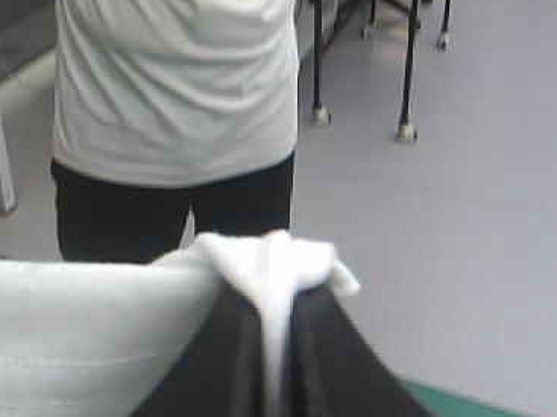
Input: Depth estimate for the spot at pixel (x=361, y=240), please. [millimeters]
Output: 2303 mm
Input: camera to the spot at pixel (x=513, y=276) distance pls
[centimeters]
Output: 219.1 cm
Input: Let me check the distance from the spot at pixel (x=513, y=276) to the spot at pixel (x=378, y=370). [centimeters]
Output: 220.7 cm
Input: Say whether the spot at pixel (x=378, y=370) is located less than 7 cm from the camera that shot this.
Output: No
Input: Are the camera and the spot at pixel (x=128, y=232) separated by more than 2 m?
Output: No
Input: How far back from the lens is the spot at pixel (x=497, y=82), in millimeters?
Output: 3177 mm
